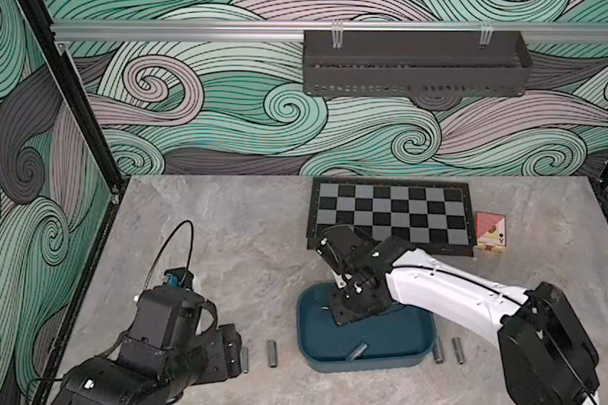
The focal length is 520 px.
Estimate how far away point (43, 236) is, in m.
0.984
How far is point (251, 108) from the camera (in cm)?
112.4
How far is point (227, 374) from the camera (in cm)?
64.5
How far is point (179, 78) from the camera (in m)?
1.075
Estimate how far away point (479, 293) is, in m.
0.592
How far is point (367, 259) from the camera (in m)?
0.702
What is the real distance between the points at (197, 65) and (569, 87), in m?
0.772
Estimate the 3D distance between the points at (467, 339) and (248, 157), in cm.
65.0
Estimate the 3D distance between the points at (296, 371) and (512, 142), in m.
0.709
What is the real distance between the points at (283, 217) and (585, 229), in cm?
67.3
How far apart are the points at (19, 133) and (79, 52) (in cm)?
21.3
